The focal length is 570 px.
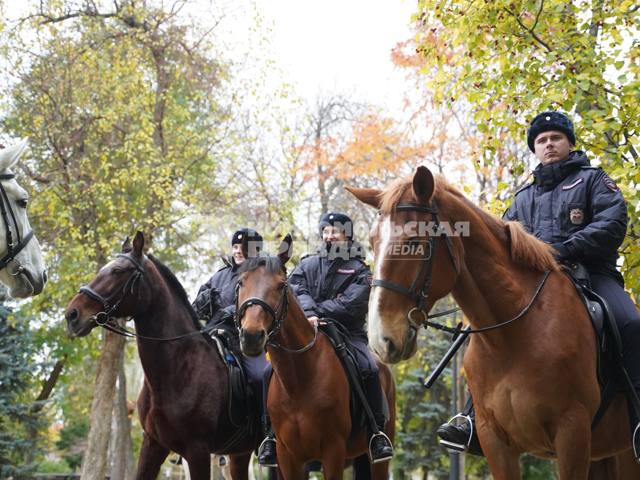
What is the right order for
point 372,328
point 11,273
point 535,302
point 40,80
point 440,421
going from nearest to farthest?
point 372,328, point 535,302, point 11,273, point 40,80, point 440,421

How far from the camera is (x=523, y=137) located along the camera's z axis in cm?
813

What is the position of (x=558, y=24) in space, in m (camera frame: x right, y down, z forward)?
(3.72, -3.36, 8.85)

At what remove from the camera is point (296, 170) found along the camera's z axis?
62.6 feet

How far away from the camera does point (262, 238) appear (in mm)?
7394

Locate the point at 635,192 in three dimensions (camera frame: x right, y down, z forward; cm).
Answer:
(383, -58, 688)

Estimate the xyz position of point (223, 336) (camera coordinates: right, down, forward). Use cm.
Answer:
(-129, 129, 765)

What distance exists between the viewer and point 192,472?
247 inches

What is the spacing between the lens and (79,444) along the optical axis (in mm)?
32352

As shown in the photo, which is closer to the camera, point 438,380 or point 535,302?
point 535,302

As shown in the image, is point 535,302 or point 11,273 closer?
point 535,302

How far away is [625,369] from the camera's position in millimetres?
4069

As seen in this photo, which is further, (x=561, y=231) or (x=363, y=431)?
(x=363, y=431)

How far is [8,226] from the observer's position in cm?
461

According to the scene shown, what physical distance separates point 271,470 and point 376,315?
15.9 feet

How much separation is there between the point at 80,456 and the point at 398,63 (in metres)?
28.8

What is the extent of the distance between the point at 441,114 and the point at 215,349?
12.0m

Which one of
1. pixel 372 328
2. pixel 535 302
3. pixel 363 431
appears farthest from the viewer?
pixel 363 431

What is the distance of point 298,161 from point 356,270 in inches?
539

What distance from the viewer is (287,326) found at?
577 cm

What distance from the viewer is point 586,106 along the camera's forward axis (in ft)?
26.8

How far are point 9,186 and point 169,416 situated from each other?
3106 mm

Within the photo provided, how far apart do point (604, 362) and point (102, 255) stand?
13.6 meters
